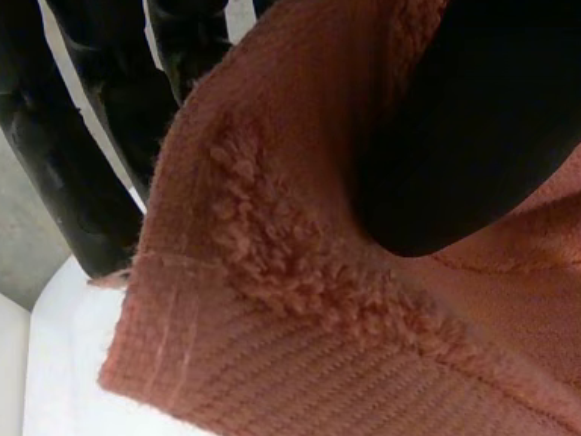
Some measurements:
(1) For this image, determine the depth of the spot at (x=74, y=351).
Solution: I'd say 0.47 metres.
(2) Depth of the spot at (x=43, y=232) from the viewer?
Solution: Depth: 0.65 metres.
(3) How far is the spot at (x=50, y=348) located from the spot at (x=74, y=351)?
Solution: That's roughly 0.06 metres.
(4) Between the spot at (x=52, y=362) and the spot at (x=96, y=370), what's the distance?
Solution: ~0.10 metres
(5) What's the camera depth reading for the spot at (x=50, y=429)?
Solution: 0.41 metres.
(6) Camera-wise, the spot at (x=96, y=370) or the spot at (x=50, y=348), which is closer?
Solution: Looks like the spot at (x=96, y=370).
